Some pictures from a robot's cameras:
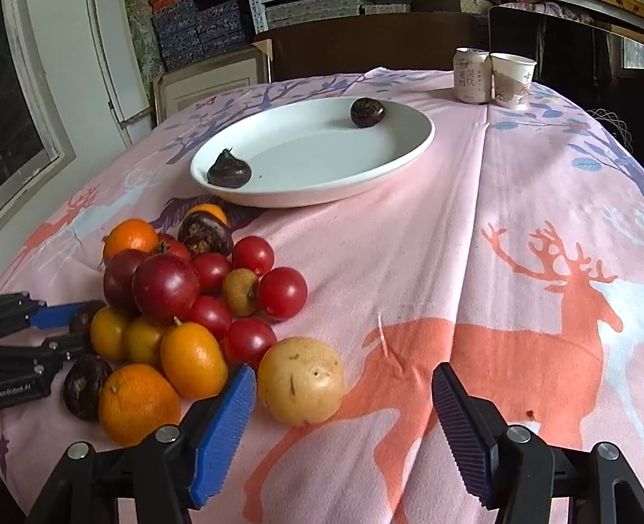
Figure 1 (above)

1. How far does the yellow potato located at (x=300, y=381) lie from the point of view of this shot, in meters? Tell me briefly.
About 0.132 meters from the camera.
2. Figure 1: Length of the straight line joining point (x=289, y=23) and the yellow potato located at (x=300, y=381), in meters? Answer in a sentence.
They're about 1.472 meters apart.
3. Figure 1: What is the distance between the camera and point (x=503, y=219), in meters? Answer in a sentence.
Its depth is about 0.225 meters.
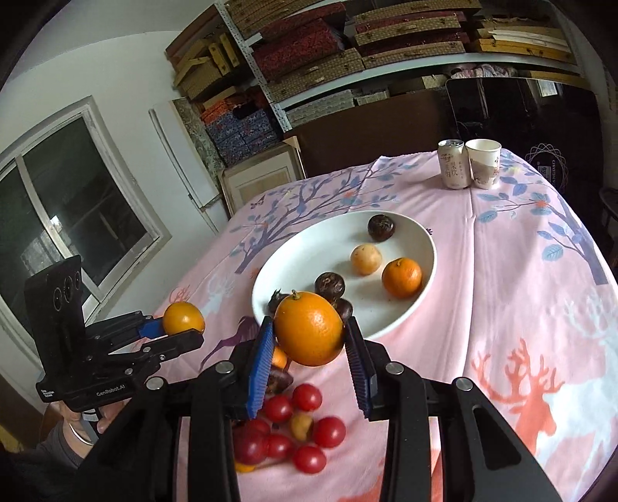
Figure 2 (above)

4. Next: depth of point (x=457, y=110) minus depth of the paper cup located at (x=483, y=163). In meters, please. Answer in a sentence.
That's about 0.436 meters.
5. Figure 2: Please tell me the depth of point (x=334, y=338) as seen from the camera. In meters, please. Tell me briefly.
0.108 meters.
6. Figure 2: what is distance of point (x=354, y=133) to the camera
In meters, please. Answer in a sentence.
The depth is 1.098 meters.
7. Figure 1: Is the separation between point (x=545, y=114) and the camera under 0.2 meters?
No.
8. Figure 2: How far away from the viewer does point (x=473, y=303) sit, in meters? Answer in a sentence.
It's about 0.215 meters away.
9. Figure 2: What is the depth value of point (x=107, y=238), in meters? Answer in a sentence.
It's about 1.032 meters away.
